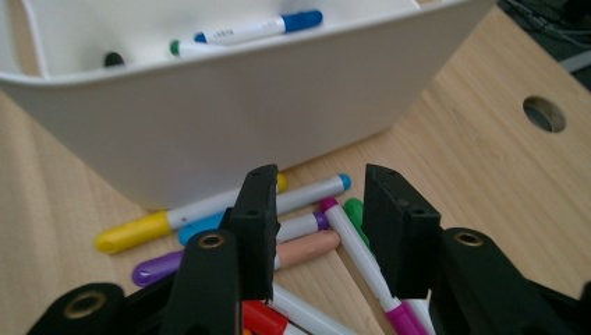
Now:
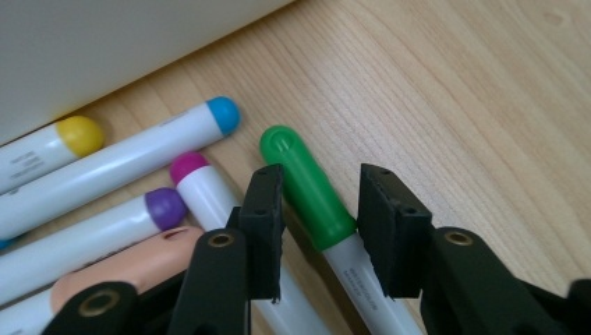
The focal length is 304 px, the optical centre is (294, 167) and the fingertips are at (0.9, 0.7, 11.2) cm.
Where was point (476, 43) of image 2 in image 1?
[458, 163]
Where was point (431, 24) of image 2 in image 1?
[437, 151]
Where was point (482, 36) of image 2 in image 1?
[461, 160]
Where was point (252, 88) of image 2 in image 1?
[353, 172]
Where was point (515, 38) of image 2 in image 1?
[477, 163]
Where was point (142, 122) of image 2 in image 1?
[302, 182]
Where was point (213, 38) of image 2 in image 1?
[337, 146]
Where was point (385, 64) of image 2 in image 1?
[415, 169]
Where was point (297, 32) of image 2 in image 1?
[375, 149]
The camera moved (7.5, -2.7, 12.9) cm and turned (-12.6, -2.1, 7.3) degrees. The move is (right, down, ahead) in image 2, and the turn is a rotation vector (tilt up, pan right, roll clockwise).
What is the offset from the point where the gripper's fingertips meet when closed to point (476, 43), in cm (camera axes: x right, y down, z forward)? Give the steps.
Match in image 1: (458, 163)
Lens distortion: small
With the camera's turn undone = (458, 163) rotated by (12.6, 2.1, -7.3) degrees = (473, 71)
Shift in y = 71 - 43 = 28 px
Pixels from centre = 71 - 167 = -96 px
Depth = (focal length * move down - pixels from centre * move ahead) / shift = (304 * (-2.7) - (-96) * 12.9) / 28 = (-820.8 - (-1238.4)) / 28 = 417.6 / 28 = 14.9 cm
Right of the camera = (x - centre x) * depth / focal length = (476 - 294) * 14.9 / 304 = 8.9 cm
Down from the camera = (y - centre y) * depth / focal length = (43 - 167) * 14.9 / 304 = -6.1 cm
From the fingertips = (right, down, depth) - fingertips = (8.9, -6.1, 14.9) - (0.9, 0.7, 11.2) = (8.0, -6.8, 3.7) cm
Between the fingers? no
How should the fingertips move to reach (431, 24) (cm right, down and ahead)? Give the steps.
Match in image 1: (437, 151)
Lens distortion: small
With the camera's turn undone = (437, 151) rotated by (12.6, 2.1, -7.3) degrees = (450, 61)
Shift in y = 61 - 24 = 37 px
Pixels from centre = 61 - 167 = -106 px
Depth = (focal length * move down - pixels from centre * move ahead) / shift = (304 * (-2.7) - (-106) * 12.9) / 37 = (-820.8 - (-1367.4)) / 37 = 546.6 / 37 = 14.8 cm
Right of the camera = (x - centre x) * depth / focal length = (431 - 294) * 14.8 / 304 = 6.7 cm
Down from the camera = (y - centre y) * depth / focal length = (24 - 167) * 14.8 / 304 = -7.0 cm
From the fingertips = (right, down, depth) - fingertips = (6.7, -7.0, 14.8) - (0.9, 0.7, 11.2) = (5.8, -7.7, 3.6) cm
Between the fingers? no
